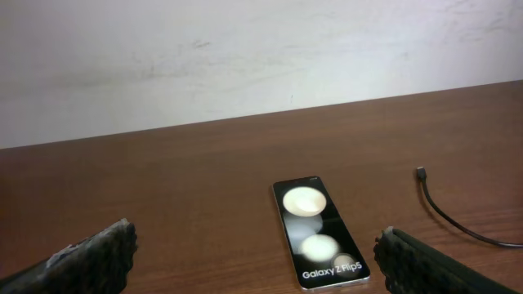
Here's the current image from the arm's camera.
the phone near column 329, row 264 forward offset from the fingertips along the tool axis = 11.7 cm
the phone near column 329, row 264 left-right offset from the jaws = right by 6.9 cm
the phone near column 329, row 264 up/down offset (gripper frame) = down by 15.1 cm
